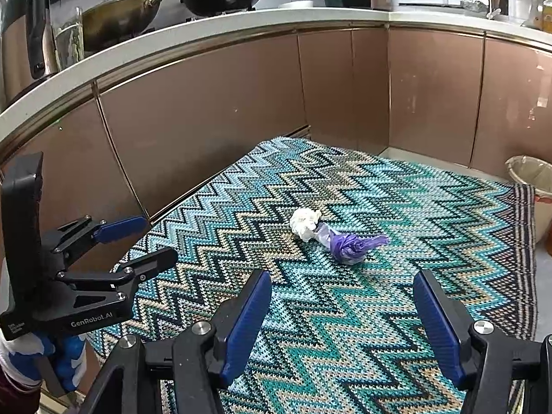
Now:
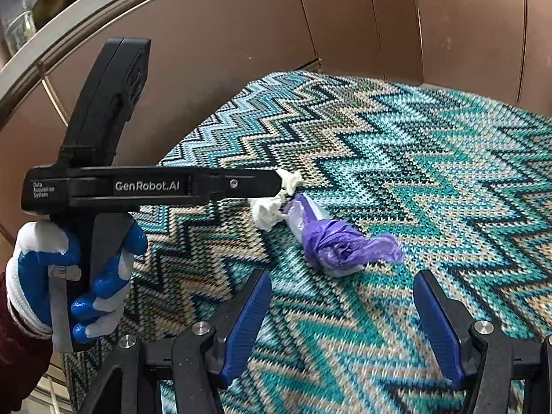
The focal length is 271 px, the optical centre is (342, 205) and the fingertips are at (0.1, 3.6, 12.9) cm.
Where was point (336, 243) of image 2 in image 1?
[352, 244]
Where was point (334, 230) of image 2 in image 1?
[350, 238]
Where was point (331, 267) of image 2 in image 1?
[349, 258]
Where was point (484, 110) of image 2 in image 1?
[432, 176]
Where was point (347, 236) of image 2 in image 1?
[358, 241]
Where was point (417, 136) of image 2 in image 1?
[389, 192]
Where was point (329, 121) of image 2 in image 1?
[331, 180]
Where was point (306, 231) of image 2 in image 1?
[333, 240]
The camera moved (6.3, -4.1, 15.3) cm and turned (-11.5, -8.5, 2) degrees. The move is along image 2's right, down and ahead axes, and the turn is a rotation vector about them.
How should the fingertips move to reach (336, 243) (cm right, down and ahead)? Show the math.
Same point in image 1: (352, 244)
Lens distortion: small
Corrected for the turn = (352, 244) rotated by (11.5, 8.5, -2) degrees = (393, 188)
Shift in x = 393 - 336 = 57 px
Pixels from centre = 393 - 342 = 51 px
Depth = (focal length * move right - pixels from centre * move ahead) / shift = (271 * 6.3 - 51 * 15.3) / 57 = (1707.3 - 780.3) / 57 = 927 / 57 = 16.3 cm
Right of the camera = (x - centre x) * depth / focal length = (336 - 342) * 16.3 / 271 = -0.4 cm
Down from the camera = (y - centre y) * depth / focal length = (243 - 205) * 16.3 / 271 = 2.3 cm
From the fingertips = (right, down, depth) - fingertips = (-0.4, 2.3, 16.3) - (0.1, 3.6, 12.9) = (-0.5, -1.3, 3.4) cm
If I closed now, would that point be between the fingertips? no
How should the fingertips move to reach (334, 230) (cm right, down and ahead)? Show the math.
Same point in image 1: (350, 238)
Lens distortion: small
Corrected for the turn = (350, 238) rotated by (11.5, 8.5, -2) degrees = (391, 182)
Shift in x = 391 - 334 = 57 px
Pixels from centre = 391 - 342 = 49 px
Depth = (focal length * move right - pixels from centre * move ahead) / shift = (271 * 6.3 - 49 * 15.3) / 57 = (1707.3 - 749.7) / 57 = 957.6 / 57 = 16.8 cm
Right of the camera = (x - centre x) * depth / focal length = (334 - 342) * 16.8 / 271 = -0.5 cm
Down from the camera = (y - centre y) * depth / focal length = (230 - 205) * 16.8 / 271 = 1.5 cm
From the fingertips = (right, down, depth) - fingertips = (-0.5, 1.5, 16.8) - (0.1, 3.6, 12.9) = (-0.6, -2.1, 3.9) cm
If I closed now, would that point be between the fingertips? no
